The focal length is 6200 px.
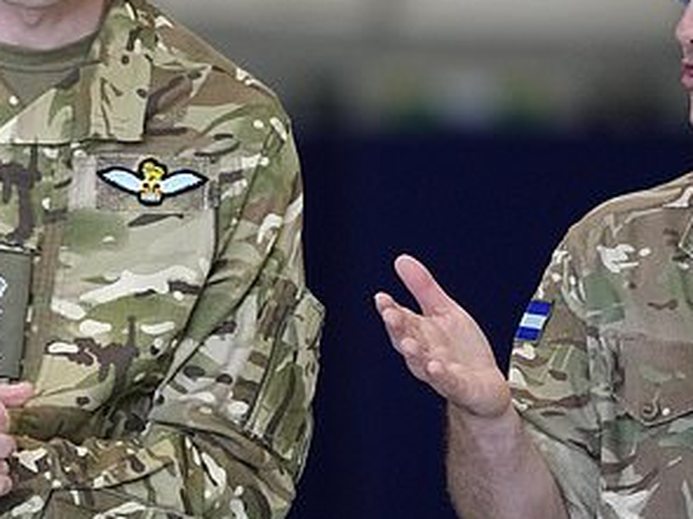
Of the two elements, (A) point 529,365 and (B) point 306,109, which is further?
(B) point 306,109

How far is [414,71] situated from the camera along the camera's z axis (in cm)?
2176

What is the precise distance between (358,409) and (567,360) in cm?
1248

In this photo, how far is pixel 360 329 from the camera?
19.2m

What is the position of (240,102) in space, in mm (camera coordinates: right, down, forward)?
(-112, -167, 6584)

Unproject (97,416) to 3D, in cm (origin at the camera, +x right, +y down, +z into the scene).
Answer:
(-26, 16, 637)

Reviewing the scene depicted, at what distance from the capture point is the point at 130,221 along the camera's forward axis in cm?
646

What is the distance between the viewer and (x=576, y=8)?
22679 mm

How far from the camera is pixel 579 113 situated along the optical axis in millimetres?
22122

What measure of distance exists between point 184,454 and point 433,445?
13270 millimetres

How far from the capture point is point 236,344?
21.0 ft

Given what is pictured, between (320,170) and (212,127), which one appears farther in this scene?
(320,170)

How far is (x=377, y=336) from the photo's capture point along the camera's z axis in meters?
19.1

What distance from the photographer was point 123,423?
643 cm

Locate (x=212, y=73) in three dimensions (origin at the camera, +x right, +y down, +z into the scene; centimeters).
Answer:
(-14, -20, 664)

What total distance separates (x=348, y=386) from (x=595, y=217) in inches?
486

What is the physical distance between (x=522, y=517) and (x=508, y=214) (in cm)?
1277

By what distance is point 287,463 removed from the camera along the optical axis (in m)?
6.46

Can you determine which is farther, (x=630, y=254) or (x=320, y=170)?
(x=320, y=170)

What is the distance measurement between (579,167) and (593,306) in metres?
12.7

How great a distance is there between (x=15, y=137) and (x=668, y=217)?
0.84 metres
